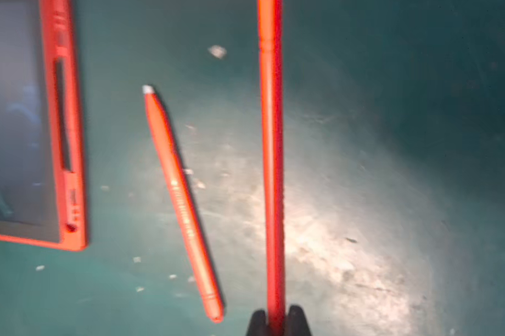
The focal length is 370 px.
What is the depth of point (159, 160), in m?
0.19
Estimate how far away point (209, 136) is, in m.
0.18
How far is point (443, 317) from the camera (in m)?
0.16
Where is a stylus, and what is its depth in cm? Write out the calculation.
Location: (153, 108)
Edges: (147, 85), (218, 321)
Apparent size = √((218 - 147)² + (321 - 85)²) = 246 px
Actual size ≈ 11.8 cm
Depth = focal length × actual size / apparent size = 370 × 11.8 / 246 = 17.7 cm
